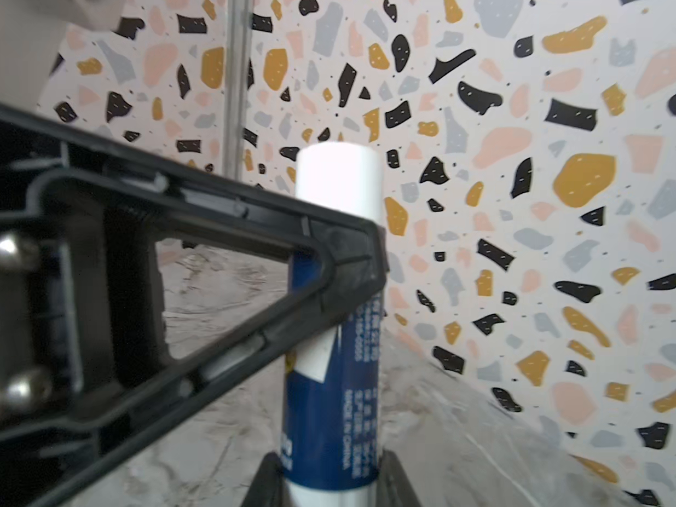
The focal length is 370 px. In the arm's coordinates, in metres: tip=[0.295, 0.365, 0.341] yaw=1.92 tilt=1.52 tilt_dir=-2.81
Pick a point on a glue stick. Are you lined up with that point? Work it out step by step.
Glue stick: at (333, 401)
Where the gripper would land if lowered straight down: (325, 471)
Gap right in the picture ≈ -0.003 m
Gap up in the picture ≈ 0.000 m
Picture right, in the arm's axes = (cos(yaw), sin(yaw)) = (cos(1.92), sin(1.92)) = (-0.342, 0.940)
Picture up, in the arm's axes = (-sin(yaw), cos(yaw)) = (-0.940, -0.342)
Move = gap right · picture right + gap up · picture up = -0.003 · (-0.342, 0.940) + 0.000 · (-0.940, -0.342) = (0.001, -0.003) m
Target = tip + move = (0.295, 0.365) + (0.001, -0.003) = (0.296, 0.362) m
Distance to move = √(0.001² + (-0.003)²) = 0.003 m
Lined up (within 0.02 m)? 0.003 < 0.02, so yes
